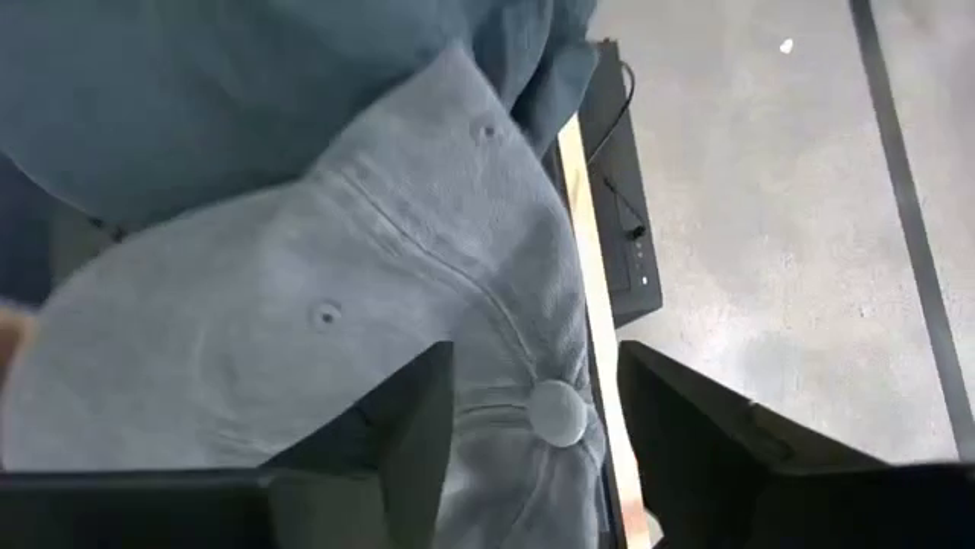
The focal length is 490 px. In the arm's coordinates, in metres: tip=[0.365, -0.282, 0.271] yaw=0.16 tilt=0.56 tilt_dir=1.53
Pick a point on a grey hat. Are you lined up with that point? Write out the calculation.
Grey hat: pixel (556, 410)
Where the gripper would land: (530, 359)
Offset right in the picture ~ 0.006 m
Offset up in the picture ~ -0.012 m
Picture right, in the arm's axes = (cos(yaw), sin(yaw)) = (cos(0.16), sin(0.16)) = (0.987, 0.159)
Picture up, in the arm's axes = (-sin(yaw), cos(yaw)) = (-0.159, 0.987)
Move = offset right * picture right + offset up * picture up = 0.006 * (0.987, 0.159) + (-0.012) * (-0.159, 0.987) = (0.008, -0.011) m
Goal = tip + move = (0.365, -0.282) + (0.008, -0.011) = (0.373, -0.293) m
Distance to move = sqrt(0.008**2 + (-0.011)**2) = 0.014 m
Lined up (within 0.02 m)? 0.014 < 0.02, so yes
